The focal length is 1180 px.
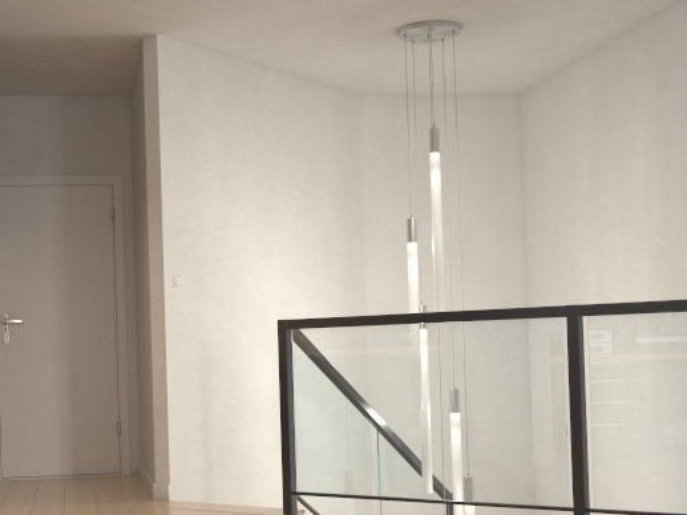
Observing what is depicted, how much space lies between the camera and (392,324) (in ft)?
18.7

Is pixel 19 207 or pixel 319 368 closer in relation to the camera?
pixel 319 368

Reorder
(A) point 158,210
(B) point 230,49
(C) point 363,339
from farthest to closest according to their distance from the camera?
(B) point 230,49
(A) point 158,210
(C) point 363,339

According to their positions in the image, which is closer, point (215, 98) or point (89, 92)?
point (215, 98)

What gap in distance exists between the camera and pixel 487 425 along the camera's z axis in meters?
5.45

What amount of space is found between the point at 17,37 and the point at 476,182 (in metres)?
3.65

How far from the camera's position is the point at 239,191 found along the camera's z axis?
742 cm

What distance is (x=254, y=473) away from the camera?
24.1 ft

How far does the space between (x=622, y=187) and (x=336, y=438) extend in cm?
269

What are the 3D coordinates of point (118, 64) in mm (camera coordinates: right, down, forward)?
(-1429, -1231, 7481)

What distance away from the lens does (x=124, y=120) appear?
8.35 metres

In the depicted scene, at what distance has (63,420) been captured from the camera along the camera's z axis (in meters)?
8.07

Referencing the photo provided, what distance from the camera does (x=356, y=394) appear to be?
5819 millimetres

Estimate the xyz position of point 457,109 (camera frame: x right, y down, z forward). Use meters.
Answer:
(0.83, -1.09, 8.93)

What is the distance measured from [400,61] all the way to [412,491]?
3.24 m

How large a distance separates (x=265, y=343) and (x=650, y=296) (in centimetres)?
234

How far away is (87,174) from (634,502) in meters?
4.69

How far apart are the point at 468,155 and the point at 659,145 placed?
210 cm

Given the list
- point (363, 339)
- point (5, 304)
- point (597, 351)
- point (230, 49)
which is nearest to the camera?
point (597, 351)

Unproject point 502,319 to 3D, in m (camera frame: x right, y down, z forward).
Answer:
(0.71, 0.28, 5.41)

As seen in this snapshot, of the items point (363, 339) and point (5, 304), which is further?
point (5, 304)

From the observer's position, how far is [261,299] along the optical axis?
7536 mm

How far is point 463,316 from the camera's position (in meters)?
5.52
